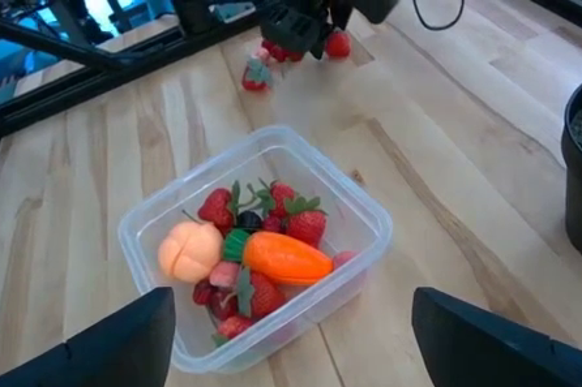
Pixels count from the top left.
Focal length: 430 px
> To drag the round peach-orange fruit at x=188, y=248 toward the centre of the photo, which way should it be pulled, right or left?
right
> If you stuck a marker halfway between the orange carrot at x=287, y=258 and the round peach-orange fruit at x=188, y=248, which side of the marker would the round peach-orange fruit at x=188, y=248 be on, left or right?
left
